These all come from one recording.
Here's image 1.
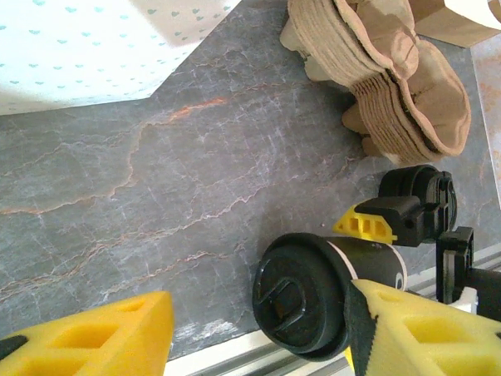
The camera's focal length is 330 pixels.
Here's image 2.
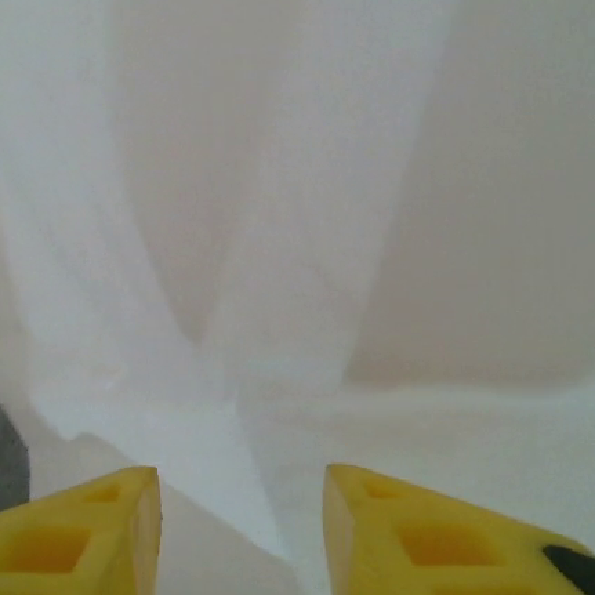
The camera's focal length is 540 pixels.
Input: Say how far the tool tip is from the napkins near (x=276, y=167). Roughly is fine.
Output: approximately 13 centimeters
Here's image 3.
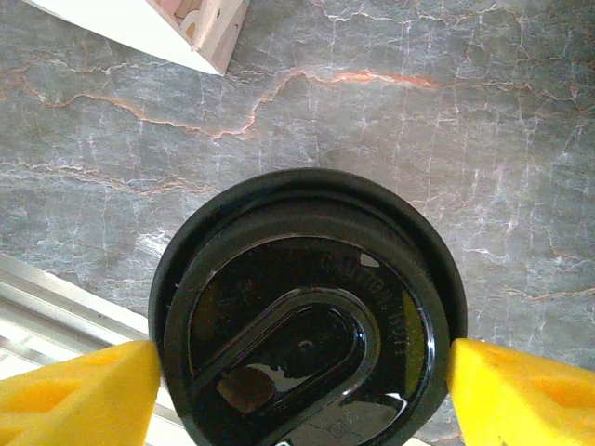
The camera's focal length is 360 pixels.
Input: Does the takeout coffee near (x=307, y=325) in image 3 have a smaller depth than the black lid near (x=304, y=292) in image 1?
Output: yes
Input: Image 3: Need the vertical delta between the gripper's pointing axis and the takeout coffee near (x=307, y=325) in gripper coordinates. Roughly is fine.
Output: up: 1 centimeter
